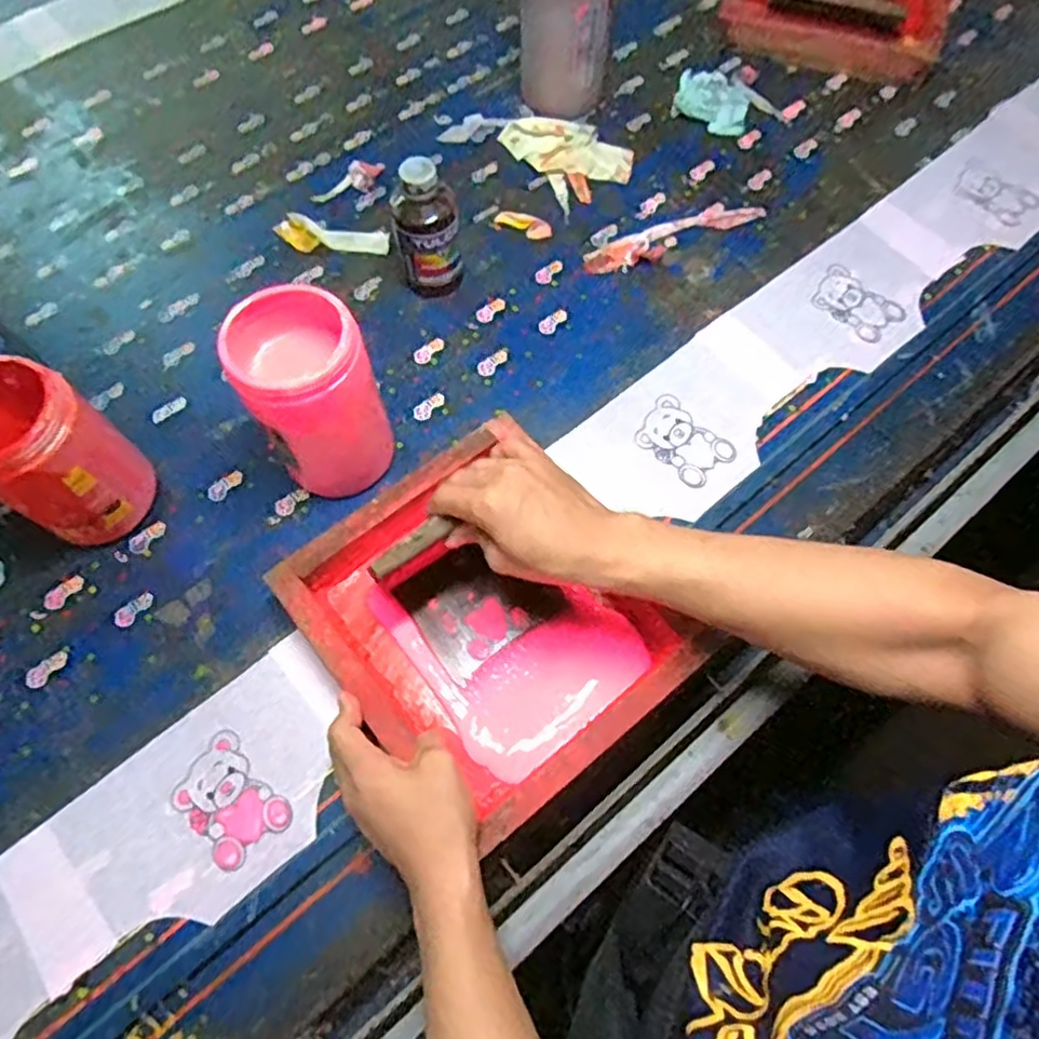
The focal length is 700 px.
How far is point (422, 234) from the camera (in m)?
0.62
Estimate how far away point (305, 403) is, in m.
0.50
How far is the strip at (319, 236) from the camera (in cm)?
73.2
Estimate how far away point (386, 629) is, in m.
0.52
